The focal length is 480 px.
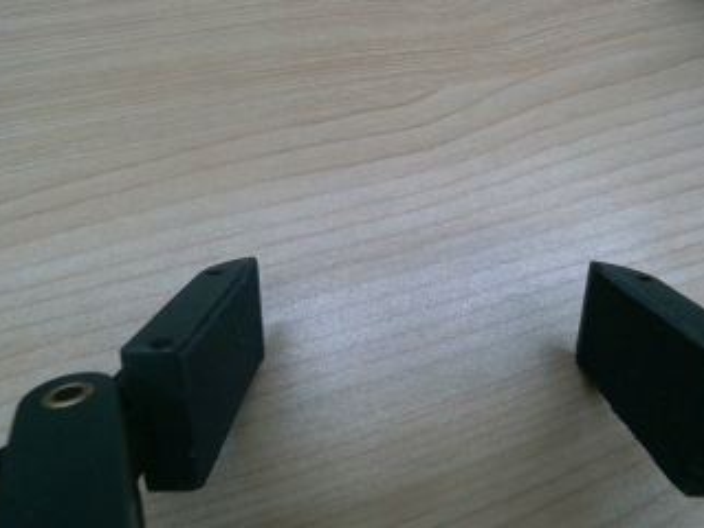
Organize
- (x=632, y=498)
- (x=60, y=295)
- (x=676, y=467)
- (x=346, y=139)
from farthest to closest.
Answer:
(x=346, y=139) → (x=60, y=295) → (x=632, y=498) → (x=676, y=467)

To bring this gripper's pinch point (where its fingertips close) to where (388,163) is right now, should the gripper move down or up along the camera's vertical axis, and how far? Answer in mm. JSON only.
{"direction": "up", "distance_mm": 36}

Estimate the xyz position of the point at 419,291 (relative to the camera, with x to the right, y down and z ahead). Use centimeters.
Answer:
(1.7, 0.7, 11.9)

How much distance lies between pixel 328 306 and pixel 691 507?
8.4 cm

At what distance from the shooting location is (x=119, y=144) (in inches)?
5.64

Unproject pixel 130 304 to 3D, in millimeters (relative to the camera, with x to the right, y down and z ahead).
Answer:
(-54, 10, 120)

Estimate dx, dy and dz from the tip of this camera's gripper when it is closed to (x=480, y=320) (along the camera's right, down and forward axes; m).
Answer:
(0.016, 0.006, 0.002)

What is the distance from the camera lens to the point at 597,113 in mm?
144

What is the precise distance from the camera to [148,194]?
0.13 metres

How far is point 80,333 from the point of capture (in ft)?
0.38

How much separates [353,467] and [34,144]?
0.13 metres

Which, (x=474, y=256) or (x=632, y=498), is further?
(x=474, y=256)

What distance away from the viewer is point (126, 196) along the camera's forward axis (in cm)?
13.4

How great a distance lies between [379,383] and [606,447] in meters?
0.05

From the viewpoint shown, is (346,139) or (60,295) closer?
(60,295)

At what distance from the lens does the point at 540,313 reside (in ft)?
0.38

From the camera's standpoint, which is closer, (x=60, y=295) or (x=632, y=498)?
(x=632, y=498)

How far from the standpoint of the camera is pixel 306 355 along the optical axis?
0.369ft

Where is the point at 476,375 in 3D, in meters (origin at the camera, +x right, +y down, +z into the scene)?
(0.029, 0.026, 0.109)

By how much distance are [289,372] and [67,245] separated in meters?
0.07

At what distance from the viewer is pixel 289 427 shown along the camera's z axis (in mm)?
105

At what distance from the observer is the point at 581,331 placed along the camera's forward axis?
0.320ft

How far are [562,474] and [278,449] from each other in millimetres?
60

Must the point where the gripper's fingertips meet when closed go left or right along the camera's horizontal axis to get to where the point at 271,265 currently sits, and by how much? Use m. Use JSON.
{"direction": "left", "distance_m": 0.036}

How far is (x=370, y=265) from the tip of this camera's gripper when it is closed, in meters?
0.02

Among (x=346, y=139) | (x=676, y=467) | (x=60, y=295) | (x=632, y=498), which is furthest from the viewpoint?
(x=346, y=139)
